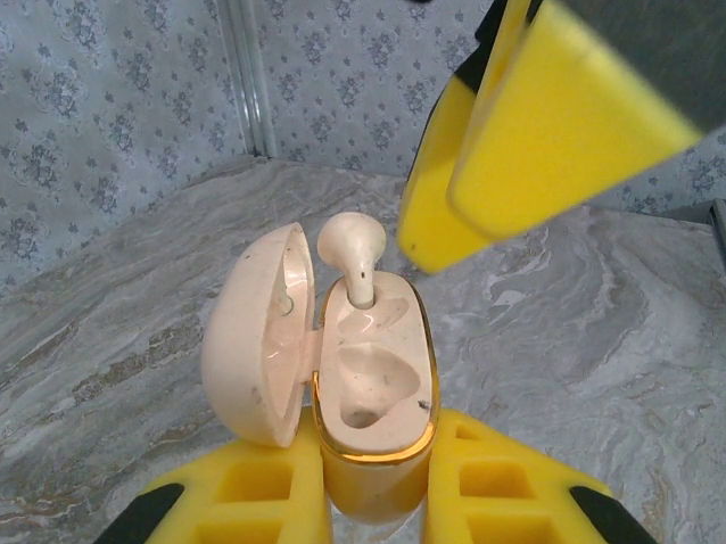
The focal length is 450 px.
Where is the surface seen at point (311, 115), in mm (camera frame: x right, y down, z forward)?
(-89, -269, 765)

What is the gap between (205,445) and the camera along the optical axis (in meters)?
0.32

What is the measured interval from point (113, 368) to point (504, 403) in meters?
0.33

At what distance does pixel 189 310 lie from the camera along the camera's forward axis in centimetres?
44.3

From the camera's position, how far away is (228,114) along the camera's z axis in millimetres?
761

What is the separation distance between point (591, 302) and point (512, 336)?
10.0cm

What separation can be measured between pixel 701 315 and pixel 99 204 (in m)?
0.69

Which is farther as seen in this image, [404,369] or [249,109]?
[249,109]

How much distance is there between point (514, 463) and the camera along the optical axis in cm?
7.1

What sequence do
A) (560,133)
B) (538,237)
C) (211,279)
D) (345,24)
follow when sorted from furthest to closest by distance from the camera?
(345,24)
(538,237)
(211,279)
(560,133)

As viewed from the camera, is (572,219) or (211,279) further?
(572,219)

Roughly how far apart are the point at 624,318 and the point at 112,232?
0.59 meters

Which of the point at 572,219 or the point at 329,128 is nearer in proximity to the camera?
the point at 572,219

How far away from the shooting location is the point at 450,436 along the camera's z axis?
7.8cm

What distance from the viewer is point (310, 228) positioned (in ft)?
1.85

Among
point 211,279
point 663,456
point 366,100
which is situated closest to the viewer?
point 663,456

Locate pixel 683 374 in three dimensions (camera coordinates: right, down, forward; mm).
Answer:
(261, 84, 361)

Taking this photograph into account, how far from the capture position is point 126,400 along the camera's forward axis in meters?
0.35

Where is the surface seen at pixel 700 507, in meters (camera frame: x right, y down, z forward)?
(0.211, 0.147, 0.278)

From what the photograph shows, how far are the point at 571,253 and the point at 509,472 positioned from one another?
1.589 feet

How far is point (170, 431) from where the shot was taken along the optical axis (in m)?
0.33

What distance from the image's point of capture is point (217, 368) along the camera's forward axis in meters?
0.07

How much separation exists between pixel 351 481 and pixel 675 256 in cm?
54.9
